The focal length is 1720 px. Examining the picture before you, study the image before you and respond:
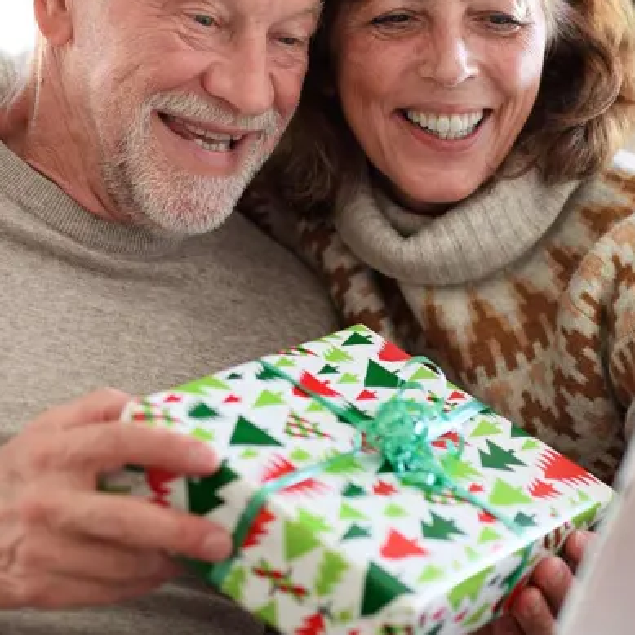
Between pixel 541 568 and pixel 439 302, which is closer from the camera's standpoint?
pixel 541 568

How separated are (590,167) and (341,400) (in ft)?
1.60

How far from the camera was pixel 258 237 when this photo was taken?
161 centimetres

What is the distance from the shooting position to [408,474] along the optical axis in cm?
108

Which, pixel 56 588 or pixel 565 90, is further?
pixel 565 90

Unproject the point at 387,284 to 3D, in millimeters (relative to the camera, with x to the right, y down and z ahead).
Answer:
(65, -30, 1598)

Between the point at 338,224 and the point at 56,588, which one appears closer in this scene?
the point at 56,588

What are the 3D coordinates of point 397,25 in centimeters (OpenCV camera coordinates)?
(7, -26, 152)

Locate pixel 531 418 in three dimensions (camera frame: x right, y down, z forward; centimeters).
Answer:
(18, 9, 149)

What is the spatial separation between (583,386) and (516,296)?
102 millimetres

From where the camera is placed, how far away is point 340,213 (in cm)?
159

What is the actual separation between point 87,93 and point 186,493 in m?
0.58

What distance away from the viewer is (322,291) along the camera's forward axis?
5.28 ft

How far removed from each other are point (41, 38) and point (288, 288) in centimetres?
32

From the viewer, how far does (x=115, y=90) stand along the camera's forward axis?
1.46 m

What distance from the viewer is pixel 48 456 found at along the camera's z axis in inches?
40.2

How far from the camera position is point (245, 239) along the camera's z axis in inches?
62.9

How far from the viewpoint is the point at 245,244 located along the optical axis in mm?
1591

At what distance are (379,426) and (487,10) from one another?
0.53 metres

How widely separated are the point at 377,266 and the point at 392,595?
0.60 meters

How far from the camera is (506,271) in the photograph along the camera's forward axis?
152 centimetres
